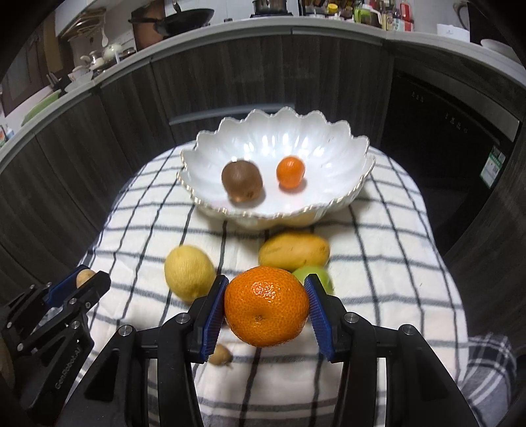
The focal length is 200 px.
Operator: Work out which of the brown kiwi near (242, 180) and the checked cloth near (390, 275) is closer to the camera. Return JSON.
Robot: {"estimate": "checked cloth"}
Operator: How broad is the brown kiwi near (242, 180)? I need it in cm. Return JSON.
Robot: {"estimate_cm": 5.1}
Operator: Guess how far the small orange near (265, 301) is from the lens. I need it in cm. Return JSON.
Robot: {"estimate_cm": 9.3}
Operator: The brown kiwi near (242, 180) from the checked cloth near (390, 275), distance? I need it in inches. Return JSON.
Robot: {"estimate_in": 8.6}
